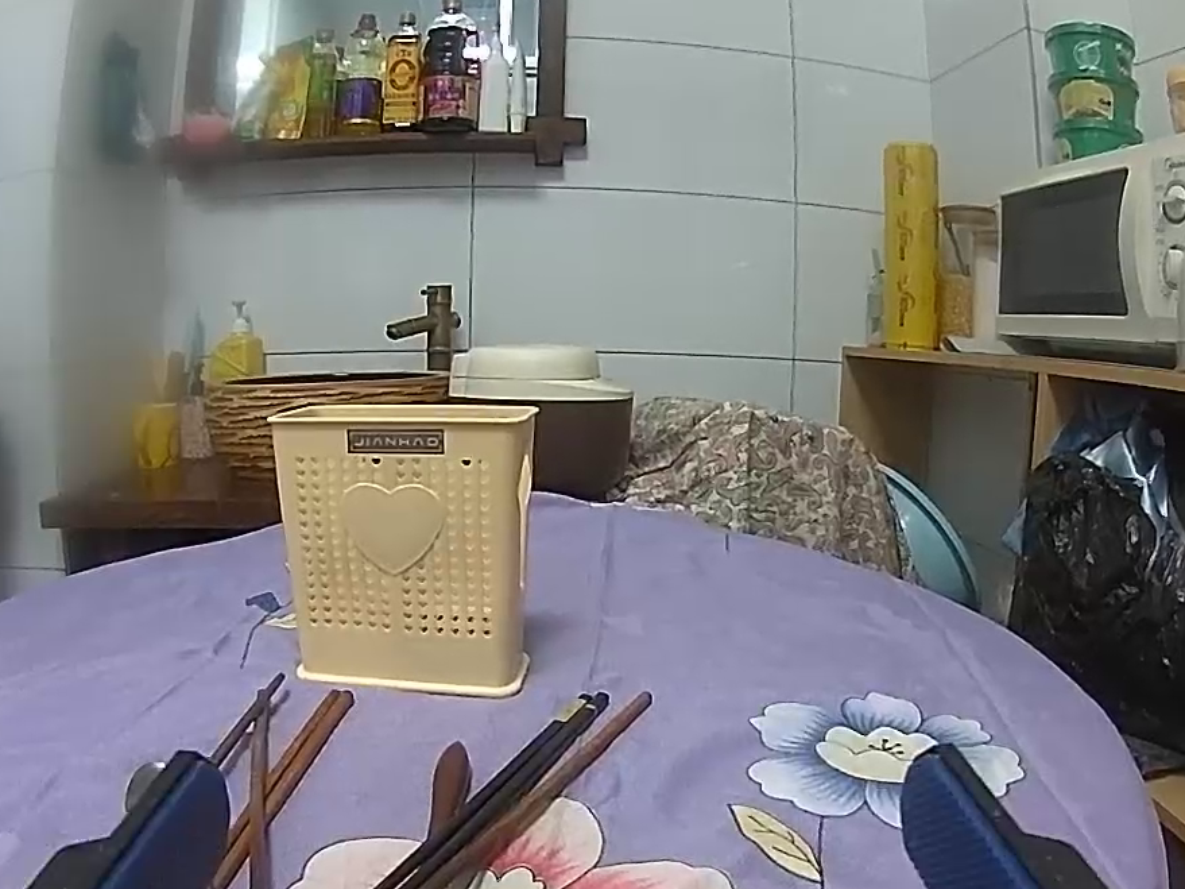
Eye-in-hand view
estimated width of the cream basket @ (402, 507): 13.5cm
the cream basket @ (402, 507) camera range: 43.3cm
